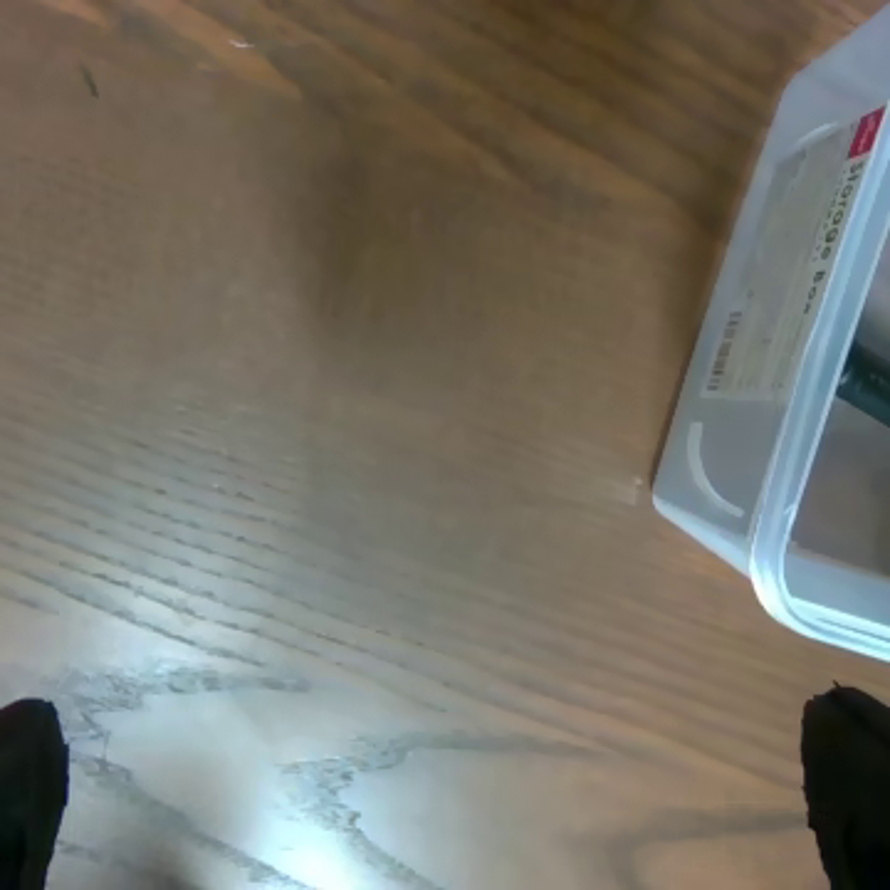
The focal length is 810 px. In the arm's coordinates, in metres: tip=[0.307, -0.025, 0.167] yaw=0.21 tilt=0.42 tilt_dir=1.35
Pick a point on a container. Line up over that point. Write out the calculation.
Container: at (750, 505)
Spot straight below the gripper: (362, 503)
Error right in the image: about 0.087 m
Error up in the image: about 0.012 m
Image right, in the arm's axes = (cos(yaw), sin(yaw)) = (cos(0.21), sin(0.21)) = (0.978, 0.208)
Image up, in the arm's axes = (-sin(yaw), cos(yaw)) = (-0.208, 0.978)
Move = error right * image right + error up * image up = 0.087 * (0.978, 0.208) + 0.012 * (-0.208, 0.978) = (0.083, 0.030) m
Goal = tip + move = (0.307, -0.025) + (0.083, 0.030) = (0.390, 0.005) m
Length of the move = sqrt(0.083^2 + 0.030^2) = 0.088 m
Lined up before moving (within 0.02 m)? 0.088 >= 0.02, so no
